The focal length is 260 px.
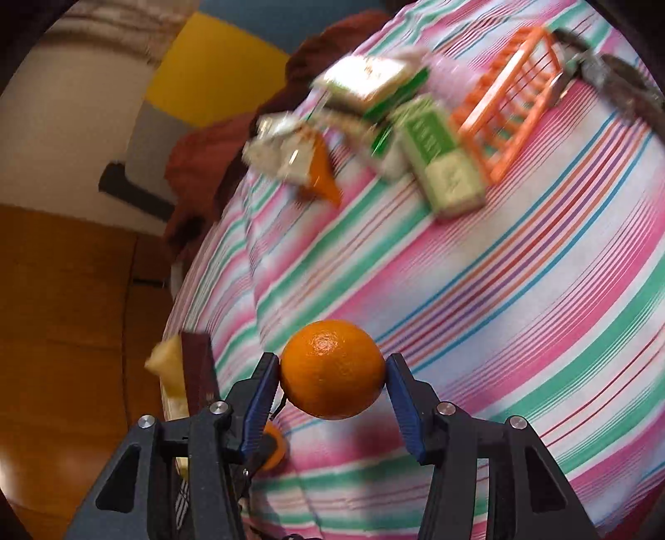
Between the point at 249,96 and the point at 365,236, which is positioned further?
the point at 249,96

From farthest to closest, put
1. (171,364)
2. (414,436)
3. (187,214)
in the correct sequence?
(187,214)
(171,364)
(414,436)

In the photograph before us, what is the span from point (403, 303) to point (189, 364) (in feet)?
0.999

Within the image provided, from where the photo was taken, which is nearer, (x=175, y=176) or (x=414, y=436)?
(x=414, y=436)

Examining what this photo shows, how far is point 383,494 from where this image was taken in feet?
0.432

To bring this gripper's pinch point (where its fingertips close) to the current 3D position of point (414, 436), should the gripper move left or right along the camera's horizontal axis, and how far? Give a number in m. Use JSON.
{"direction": "right", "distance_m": 0.025}

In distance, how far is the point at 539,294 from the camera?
9.7cm

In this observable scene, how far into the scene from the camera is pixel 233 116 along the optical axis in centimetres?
42.6

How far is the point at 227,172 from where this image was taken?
0.372m

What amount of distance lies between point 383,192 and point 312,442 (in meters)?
0.208

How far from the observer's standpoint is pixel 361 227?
189 millimetres

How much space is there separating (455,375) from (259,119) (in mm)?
492

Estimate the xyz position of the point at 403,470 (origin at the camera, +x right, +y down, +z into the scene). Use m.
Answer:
(0.046, 0.117, 0.128)

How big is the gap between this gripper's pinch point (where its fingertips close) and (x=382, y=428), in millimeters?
66

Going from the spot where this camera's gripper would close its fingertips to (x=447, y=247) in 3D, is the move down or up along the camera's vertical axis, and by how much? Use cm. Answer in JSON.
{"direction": "up", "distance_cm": 6.0}

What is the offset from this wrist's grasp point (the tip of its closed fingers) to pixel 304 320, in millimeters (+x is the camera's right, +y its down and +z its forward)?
(-24, -8, 85)

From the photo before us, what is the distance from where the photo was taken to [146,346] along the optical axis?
3.050 feet

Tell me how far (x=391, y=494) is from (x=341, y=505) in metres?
0.054

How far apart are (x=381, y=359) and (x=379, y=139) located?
0.466 feet

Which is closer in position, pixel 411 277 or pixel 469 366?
pixel 469 366

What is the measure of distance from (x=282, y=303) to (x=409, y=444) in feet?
0.614

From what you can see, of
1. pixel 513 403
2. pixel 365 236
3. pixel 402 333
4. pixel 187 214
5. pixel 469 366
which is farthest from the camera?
pixel 187 214

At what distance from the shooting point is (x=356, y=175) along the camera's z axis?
0.657 ft

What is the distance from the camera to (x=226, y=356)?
1.038 feet

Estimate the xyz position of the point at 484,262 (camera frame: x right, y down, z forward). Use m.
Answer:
(0.084, -0.014, 0.122)

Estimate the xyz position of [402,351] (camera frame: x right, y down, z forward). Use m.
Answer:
(0.043, 0.039, 0.149)

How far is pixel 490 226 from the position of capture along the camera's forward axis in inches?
4.76
